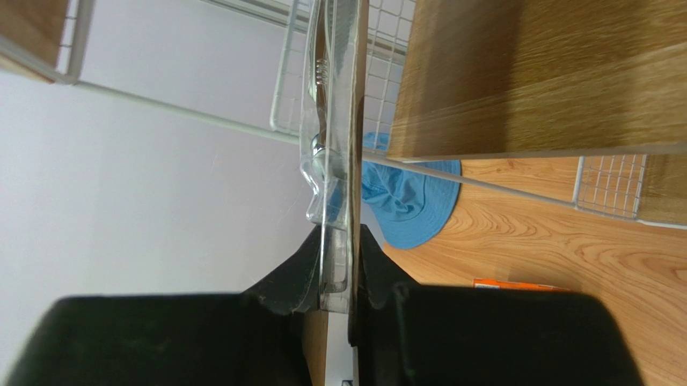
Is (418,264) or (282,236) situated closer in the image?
(418,264)

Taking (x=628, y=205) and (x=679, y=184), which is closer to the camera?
(x=679, y=184)

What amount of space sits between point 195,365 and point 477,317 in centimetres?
2.6

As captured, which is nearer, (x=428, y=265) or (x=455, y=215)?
(x=455, y=215)

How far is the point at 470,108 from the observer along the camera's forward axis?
0.135m

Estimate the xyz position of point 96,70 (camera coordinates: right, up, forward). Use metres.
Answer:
(-0.406, 0.203, 0.573)

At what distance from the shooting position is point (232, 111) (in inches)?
25.54

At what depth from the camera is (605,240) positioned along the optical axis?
0.313 meters

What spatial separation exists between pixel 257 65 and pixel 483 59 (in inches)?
23.41

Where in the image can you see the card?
[338, 161]

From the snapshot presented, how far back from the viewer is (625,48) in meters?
0.085

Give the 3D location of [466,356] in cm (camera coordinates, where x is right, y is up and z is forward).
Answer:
(1.1, -1.4, 3.0)

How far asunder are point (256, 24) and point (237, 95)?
13.8 centimetres

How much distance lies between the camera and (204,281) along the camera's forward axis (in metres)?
0.661

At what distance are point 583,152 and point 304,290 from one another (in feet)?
0.270

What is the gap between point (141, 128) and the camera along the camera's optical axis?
60.3 centimetres

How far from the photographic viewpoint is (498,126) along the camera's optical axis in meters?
0.120

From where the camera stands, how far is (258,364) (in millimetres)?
46
